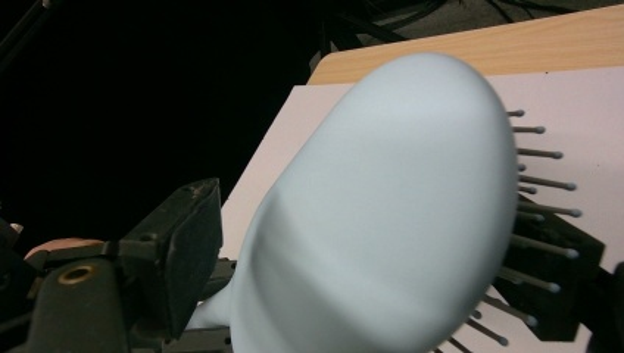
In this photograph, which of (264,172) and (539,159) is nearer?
(539,159)

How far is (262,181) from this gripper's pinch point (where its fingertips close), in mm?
413

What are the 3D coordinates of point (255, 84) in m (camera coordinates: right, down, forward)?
(-0.233, -0.380, 1.330)

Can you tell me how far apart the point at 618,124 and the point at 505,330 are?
18.4 cm

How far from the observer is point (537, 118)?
0.292 m

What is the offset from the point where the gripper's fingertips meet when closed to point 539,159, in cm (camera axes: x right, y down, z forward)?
(18.8, -2.1, 16.2)

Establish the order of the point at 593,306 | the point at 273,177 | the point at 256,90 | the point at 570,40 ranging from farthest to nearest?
1. the point at 256,90
2. the point at 273,177
3. the point at 570,40
4. the point at 593,306

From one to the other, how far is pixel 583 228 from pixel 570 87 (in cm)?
13.6

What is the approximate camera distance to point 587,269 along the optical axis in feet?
0.216

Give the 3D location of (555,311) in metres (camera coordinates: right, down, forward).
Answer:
(0.053, 0.030, 0.069)

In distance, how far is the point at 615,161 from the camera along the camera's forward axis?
0.240 meters

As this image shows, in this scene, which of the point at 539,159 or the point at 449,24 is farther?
the point at 449,24

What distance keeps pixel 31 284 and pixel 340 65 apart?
53.1 cm

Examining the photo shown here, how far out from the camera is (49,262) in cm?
16.3

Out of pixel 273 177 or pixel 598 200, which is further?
pixel 273 177

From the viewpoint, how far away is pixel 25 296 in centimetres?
15.3

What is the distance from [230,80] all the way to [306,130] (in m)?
0.852

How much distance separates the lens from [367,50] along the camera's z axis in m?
0.556

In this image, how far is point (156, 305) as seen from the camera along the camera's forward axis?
2.59 inches

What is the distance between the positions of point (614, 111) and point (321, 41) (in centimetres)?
134.1

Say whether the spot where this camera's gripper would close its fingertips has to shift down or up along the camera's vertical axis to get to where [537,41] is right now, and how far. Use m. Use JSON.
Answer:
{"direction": "up", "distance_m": 0.157}

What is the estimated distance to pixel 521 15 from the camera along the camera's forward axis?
1.181m

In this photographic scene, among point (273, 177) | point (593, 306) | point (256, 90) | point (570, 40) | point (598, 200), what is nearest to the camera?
point (593, 306)

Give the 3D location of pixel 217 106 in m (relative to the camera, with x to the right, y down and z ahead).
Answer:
(-0.362, -0.266, 1.227)

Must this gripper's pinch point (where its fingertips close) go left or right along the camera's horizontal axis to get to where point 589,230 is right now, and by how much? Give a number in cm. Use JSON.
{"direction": "right", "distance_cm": 19.3}

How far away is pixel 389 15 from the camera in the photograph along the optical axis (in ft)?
5.318

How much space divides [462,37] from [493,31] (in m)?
0.039
